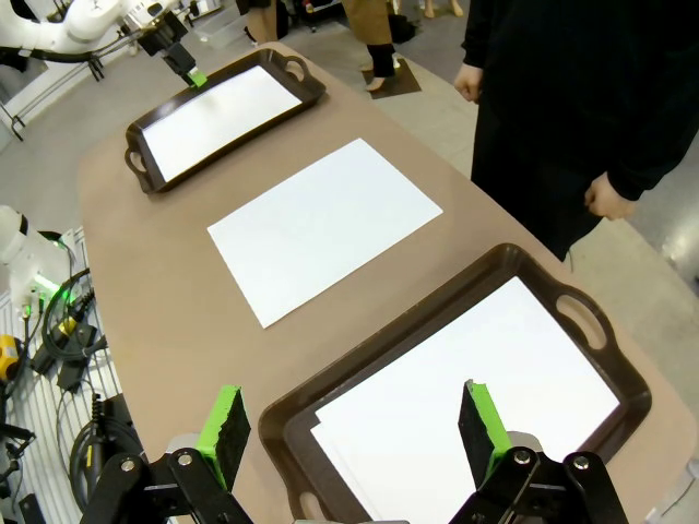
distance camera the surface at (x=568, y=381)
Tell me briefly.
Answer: 40.2 cm, roughly.
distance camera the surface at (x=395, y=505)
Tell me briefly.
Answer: 36.8 cm, roughly.
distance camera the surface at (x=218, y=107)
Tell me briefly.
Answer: 75.1 cm, roughly.
